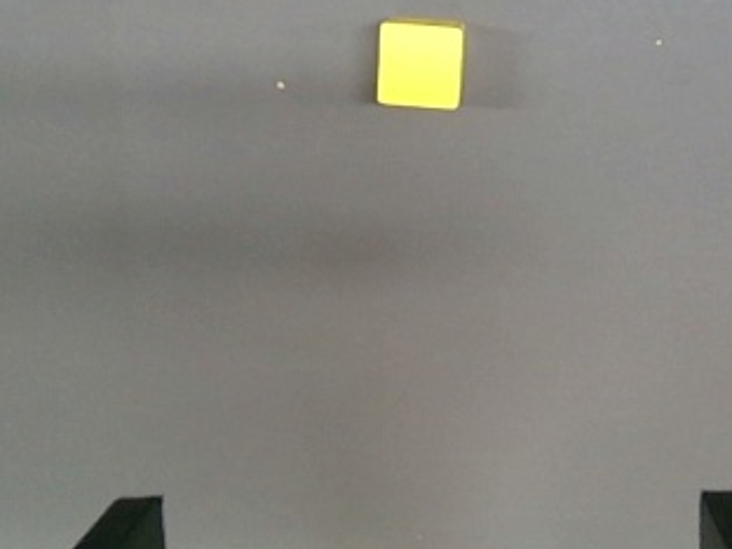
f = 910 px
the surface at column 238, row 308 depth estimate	65.9 centimeters
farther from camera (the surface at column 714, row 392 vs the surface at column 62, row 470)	The surface at column 62, row 470
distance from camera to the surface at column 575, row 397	64.3 centimeters
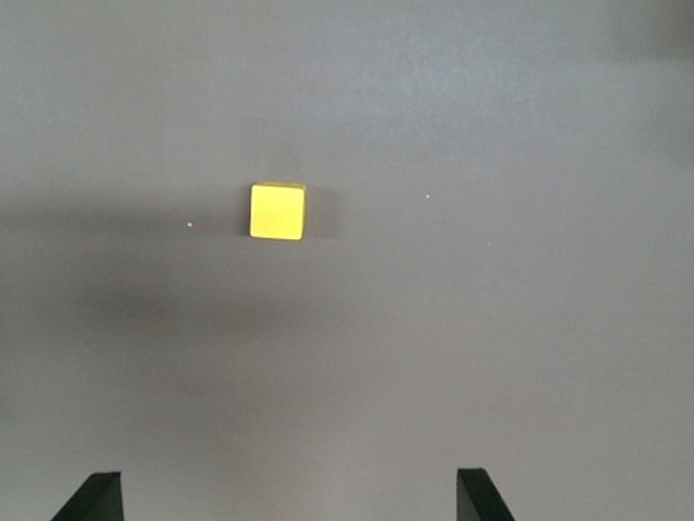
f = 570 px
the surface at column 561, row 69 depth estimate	55.8 centimeters
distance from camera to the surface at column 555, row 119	56.9 centimeters
